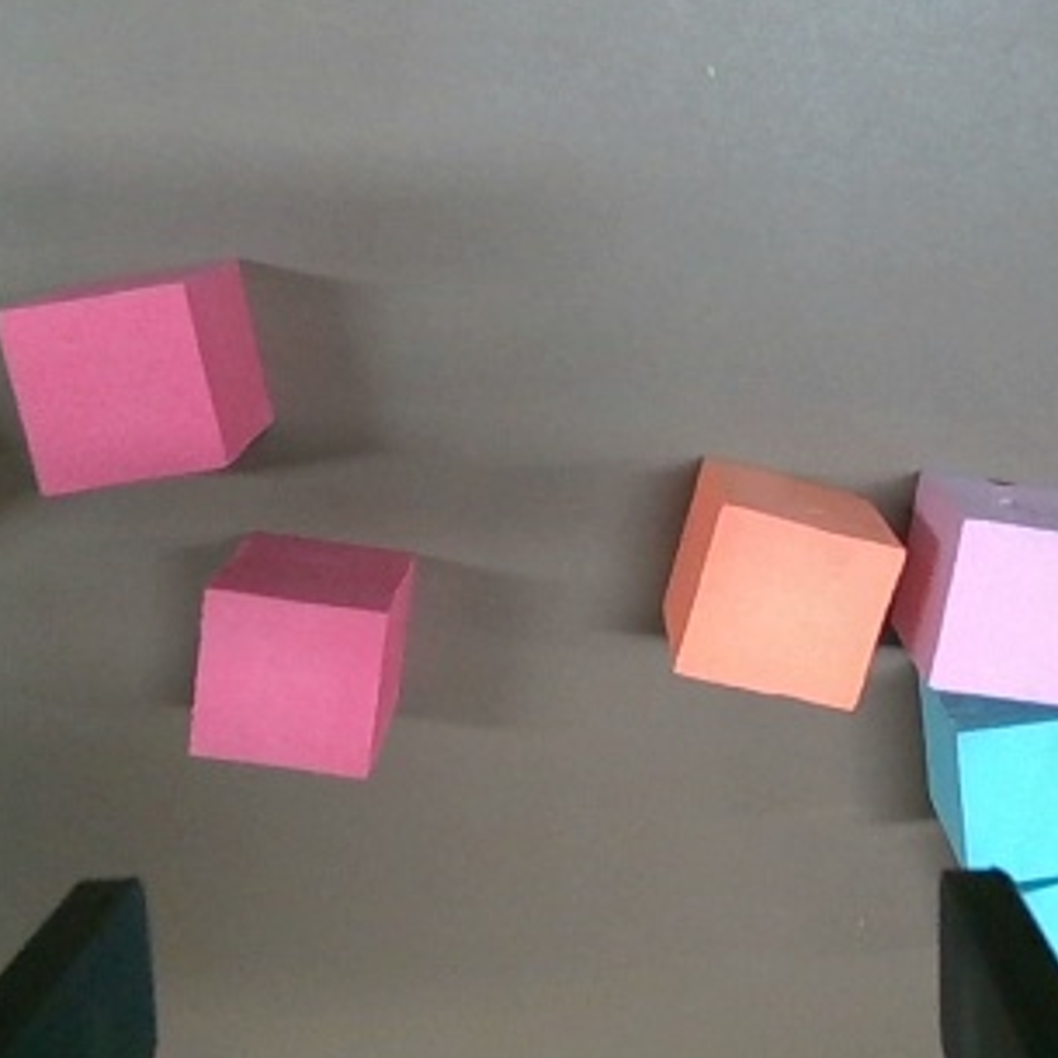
Query: Ignoring the half of the frame that the pink cube at pixel (137, 376) is missing from, which half remains to look at, right or left?
Result: left
Query: Ignoring the half of the frame that the pink cube at pixel (137, 376) is missing from, which half remains to look at, right or left?
Result: left
